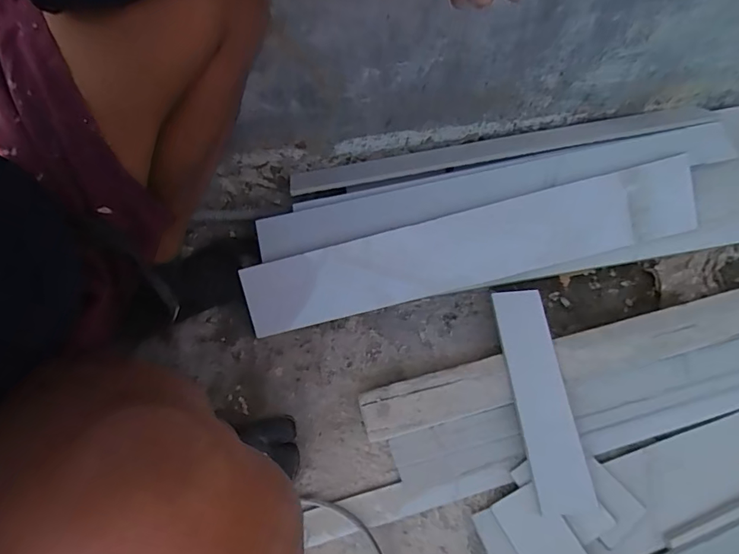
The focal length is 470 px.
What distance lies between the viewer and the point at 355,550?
51.2 centimetres

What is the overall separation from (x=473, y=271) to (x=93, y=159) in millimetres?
442

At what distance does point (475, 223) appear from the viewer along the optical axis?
1.996 ft

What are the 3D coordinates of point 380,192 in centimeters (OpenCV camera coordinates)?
(1.4, -11.4, 63.2)

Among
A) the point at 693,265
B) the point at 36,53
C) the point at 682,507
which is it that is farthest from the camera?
the point at 693,265

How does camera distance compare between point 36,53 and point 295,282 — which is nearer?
point 36,53

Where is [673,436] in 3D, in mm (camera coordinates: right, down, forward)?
(348, 184, 559)

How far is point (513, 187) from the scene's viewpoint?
619 millimetres

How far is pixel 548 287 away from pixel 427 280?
0.16 meters

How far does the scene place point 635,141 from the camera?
641mm

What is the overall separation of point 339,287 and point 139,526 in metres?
0.47

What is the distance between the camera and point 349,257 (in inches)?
23.77

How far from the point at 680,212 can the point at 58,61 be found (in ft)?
2.31

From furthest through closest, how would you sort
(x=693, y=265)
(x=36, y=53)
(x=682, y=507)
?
(x=693, y=265), (x=682, y=507), (x=36, y=53)

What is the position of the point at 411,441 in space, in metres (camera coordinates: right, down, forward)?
(0.049, 0.192, 0.554)

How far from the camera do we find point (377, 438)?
0.53 meters

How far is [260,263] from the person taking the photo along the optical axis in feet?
1.96

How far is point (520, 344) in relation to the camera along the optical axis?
0.57m

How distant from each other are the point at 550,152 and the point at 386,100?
235mm

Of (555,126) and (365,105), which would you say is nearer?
(365,105)

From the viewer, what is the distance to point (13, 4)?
339 millimetres

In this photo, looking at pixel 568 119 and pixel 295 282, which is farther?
pixel 568 119

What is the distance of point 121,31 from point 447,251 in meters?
0.42
